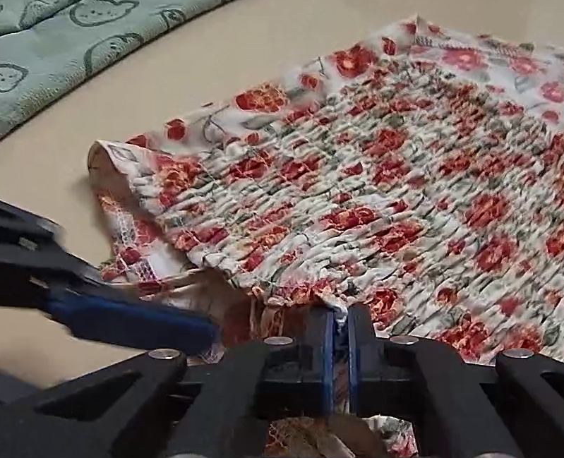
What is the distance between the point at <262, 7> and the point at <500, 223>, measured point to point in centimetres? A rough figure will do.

27 cm

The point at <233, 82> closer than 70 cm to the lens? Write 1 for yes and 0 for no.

1

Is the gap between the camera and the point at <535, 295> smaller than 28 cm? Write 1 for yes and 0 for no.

1

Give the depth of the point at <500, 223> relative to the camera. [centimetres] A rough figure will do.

22 cm

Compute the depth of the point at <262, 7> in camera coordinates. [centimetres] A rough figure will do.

40 cm

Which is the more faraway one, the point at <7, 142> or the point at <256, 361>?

The point at <7, 142>

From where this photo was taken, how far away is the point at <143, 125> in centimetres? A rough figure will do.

30 cm

